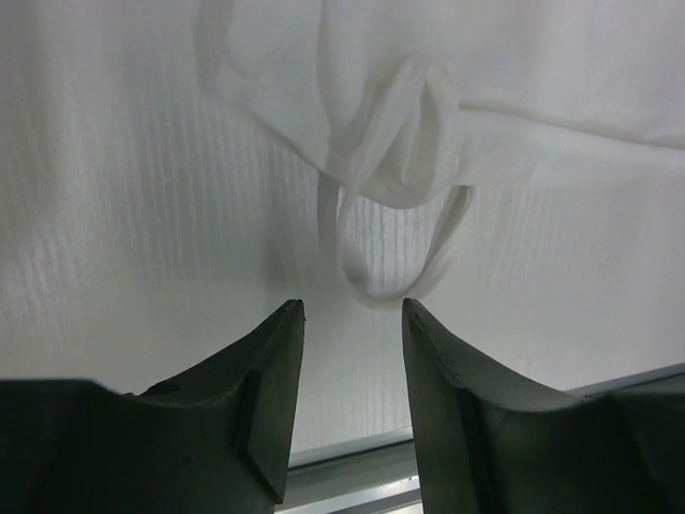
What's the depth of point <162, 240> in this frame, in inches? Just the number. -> 5.5
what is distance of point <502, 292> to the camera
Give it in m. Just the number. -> 0.187
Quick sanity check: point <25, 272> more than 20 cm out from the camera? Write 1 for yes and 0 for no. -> 0
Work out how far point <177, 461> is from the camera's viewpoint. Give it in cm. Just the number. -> 5.4
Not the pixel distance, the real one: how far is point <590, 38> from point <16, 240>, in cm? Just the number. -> 21.2
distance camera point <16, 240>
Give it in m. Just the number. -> 0.127
